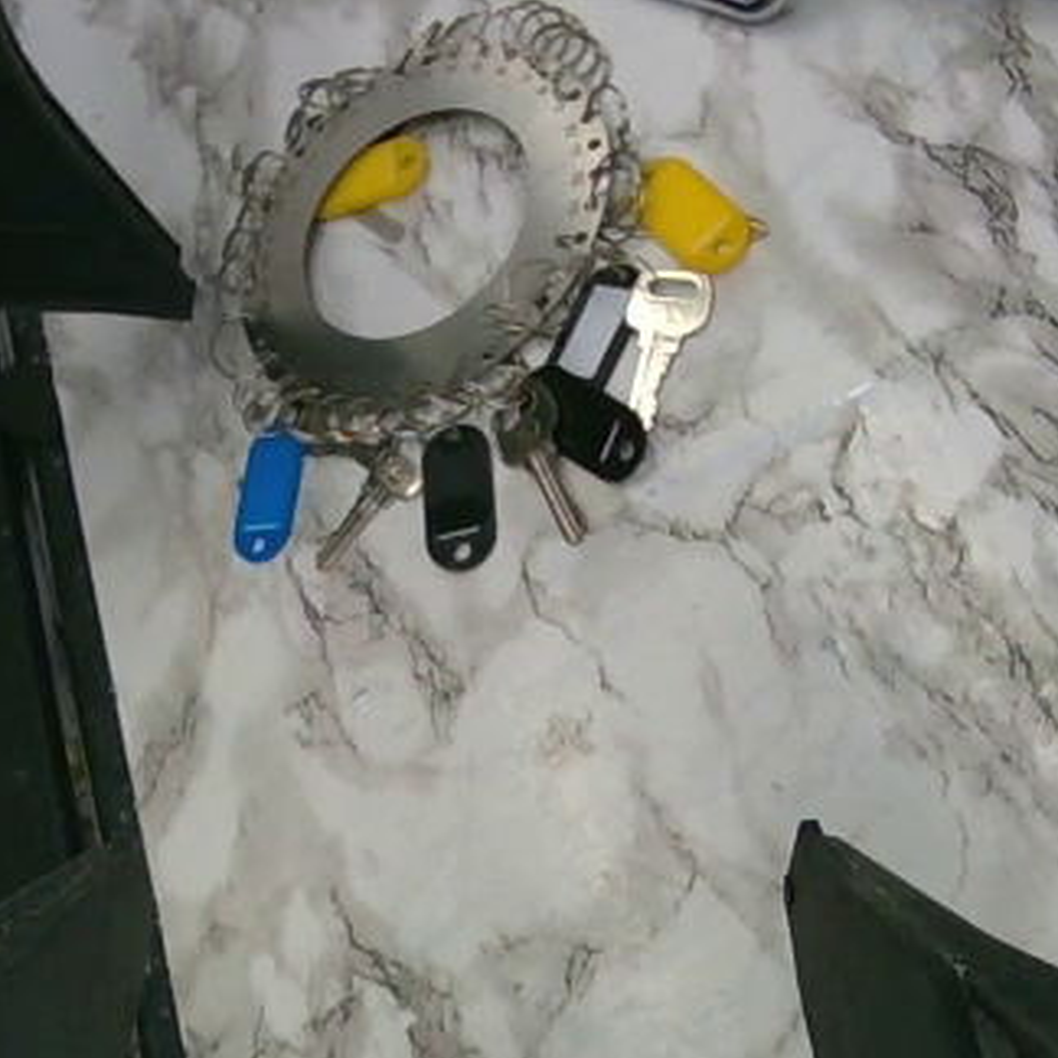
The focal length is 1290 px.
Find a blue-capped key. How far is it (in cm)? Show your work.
Pixel: (272, 471)
Edge pixels: (257, 563), (280, 428)
Apparent size = √((280 - 257)² + (563 - 428)²) = 137 px
Real size ≈ 4.7 cm
Depth = focal length · real size / apparent size = 1290 · 4.7 / 137 = 44.3 cm
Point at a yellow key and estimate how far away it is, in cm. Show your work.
Pixel: (700, 226)
Edge pixels: (663, 247), (717, 186)
Apparent size = √((717 - 663)² + (247 - 186)²) = 81 px
Real size ≈ 2.3 cm
Depth = focal length · real size / apparent size = 1290 · 2.3 / 81 = 36.6 cm
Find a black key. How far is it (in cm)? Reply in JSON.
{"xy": [455, 455], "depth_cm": 38.6}
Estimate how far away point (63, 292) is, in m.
0.385
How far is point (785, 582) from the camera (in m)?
0.330
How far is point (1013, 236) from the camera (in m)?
0.332
